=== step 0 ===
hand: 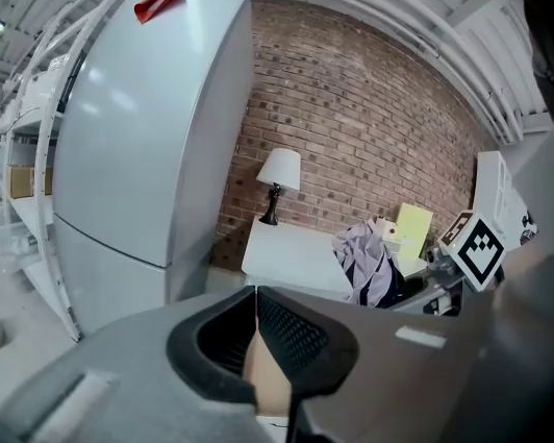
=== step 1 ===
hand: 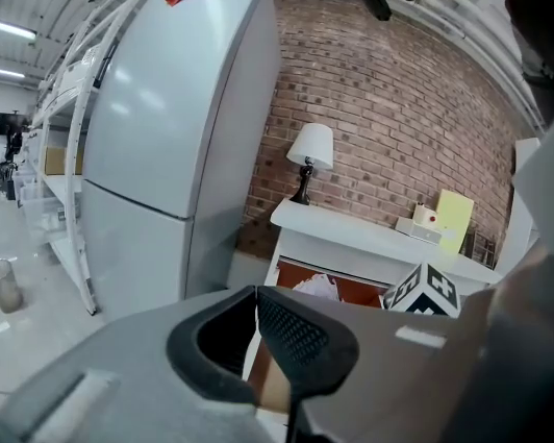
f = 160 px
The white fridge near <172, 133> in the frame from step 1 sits 0.244 m from the camera.
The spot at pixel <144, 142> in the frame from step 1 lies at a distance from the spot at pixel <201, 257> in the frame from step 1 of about 0.341 m.
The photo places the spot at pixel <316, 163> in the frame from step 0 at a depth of 0.857 m.
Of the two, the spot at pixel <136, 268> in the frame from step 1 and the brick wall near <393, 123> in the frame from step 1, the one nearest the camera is the spot at pixel <136, 268> in the frame from step 1.
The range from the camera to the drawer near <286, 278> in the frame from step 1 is 0.392 m.
